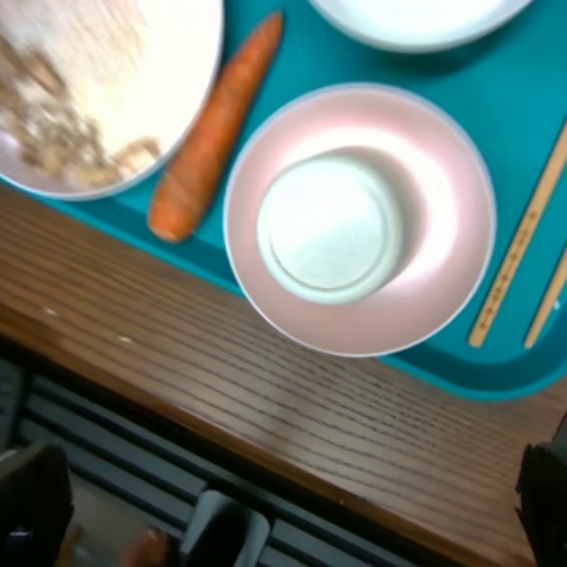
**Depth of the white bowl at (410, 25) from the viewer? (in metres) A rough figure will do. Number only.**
0.21

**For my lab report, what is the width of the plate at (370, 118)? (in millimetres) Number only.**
120

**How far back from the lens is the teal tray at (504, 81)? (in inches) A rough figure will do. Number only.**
10

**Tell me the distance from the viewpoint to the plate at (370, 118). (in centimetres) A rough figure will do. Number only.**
22

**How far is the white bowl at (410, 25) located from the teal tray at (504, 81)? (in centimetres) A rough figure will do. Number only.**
6

